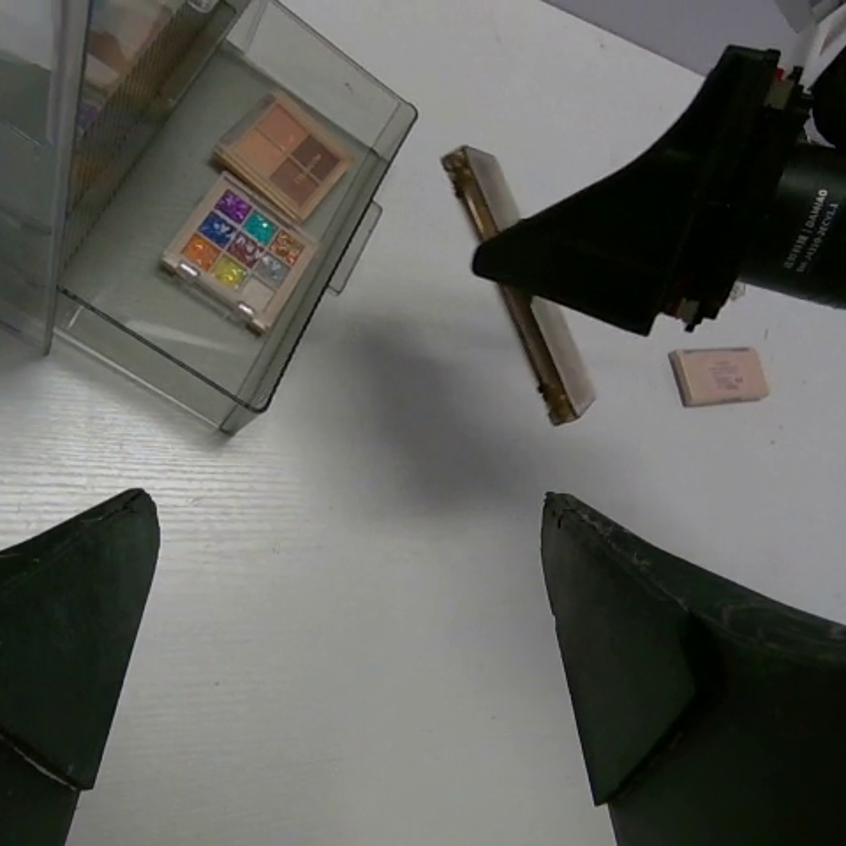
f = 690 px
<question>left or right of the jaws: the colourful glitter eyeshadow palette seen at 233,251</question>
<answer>left</answer>
